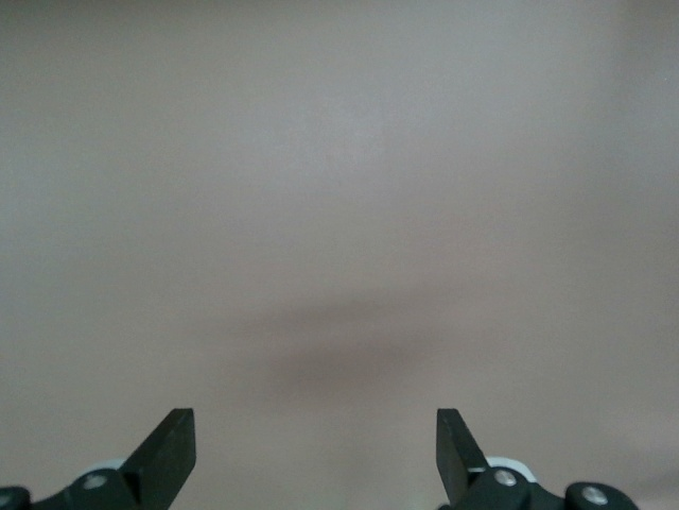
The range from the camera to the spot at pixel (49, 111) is 58.7 cm.
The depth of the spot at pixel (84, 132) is 59.2 cm.
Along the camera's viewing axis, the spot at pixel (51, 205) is 60.6 cm out.
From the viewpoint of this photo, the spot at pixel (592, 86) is 58.9 cm away.
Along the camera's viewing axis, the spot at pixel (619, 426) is 66.0 cm out.
